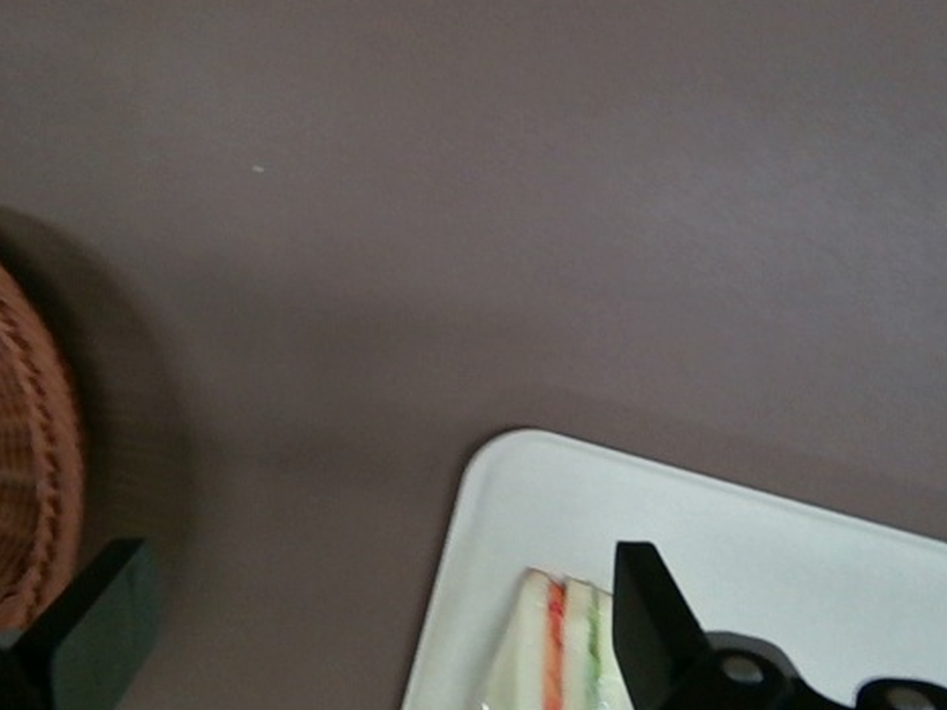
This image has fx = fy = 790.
Input: How far do the fingertips need to slide left or right to match up with the tray seen at x=808, y=560?
Output: 18 cm to the right
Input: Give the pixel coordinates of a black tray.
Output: black tray not visible
